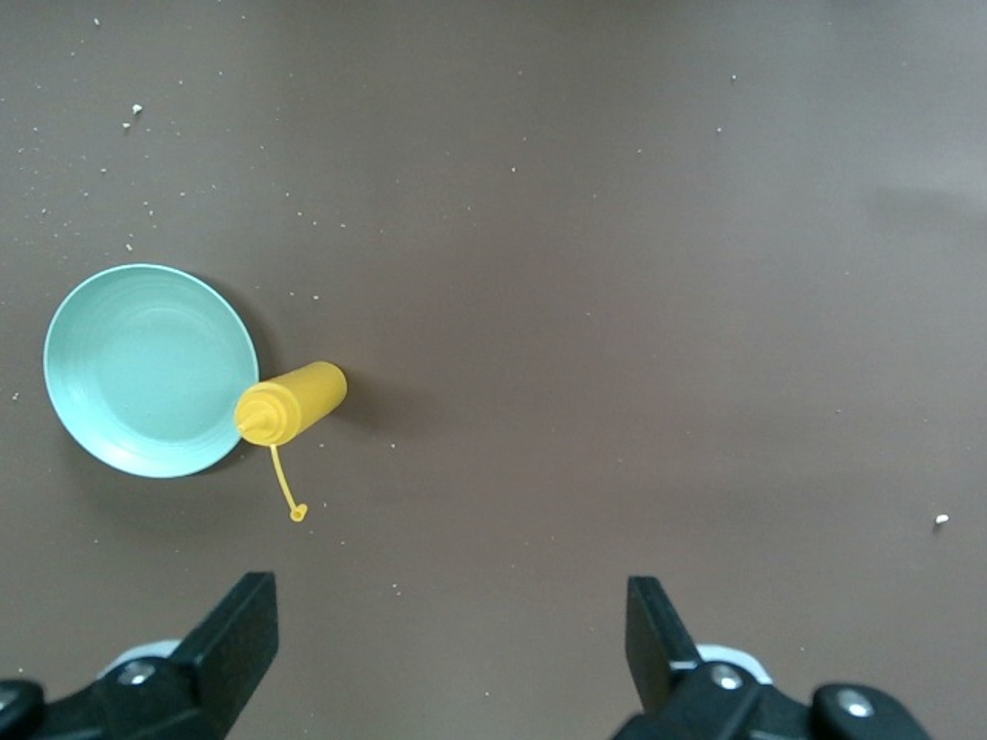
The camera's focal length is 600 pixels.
Does the yellow squeeze bottle appear on the left or right relative to the tool tip?
Answer: Left
vertical offset of the yellow squeeze bottle from the tool axis in the gripper's frame?
Answer: Up 0.4cm
Along the gripper's forward direction, how far do the fingertips have left to the yellow squeeze bottle?
Answer: 26.4cm
